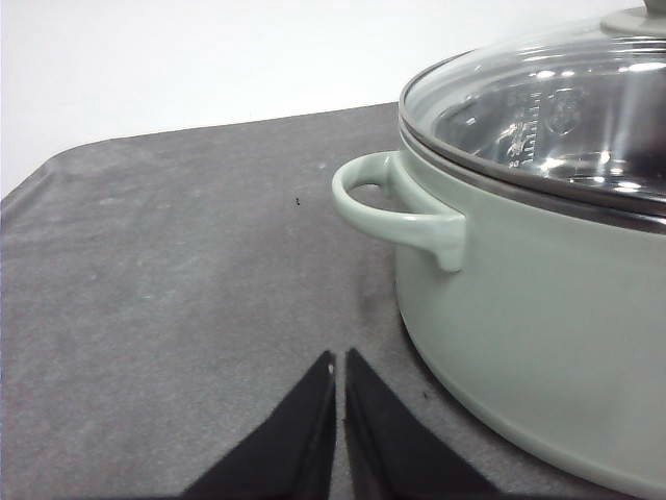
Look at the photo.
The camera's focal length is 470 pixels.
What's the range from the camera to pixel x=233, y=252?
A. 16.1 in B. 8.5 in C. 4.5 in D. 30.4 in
A. 16.1 in
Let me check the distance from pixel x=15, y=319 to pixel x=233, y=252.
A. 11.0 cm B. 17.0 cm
B. 17.0 cm
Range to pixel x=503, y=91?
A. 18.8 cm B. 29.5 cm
B. 29.5 cm
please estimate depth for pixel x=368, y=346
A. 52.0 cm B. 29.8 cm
B. 29.8 cm
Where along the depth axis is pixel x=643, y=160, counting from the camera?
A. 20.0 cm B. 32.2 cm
B. 32.2 cm
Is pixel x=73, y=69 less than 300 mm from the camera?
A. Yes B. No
B. No
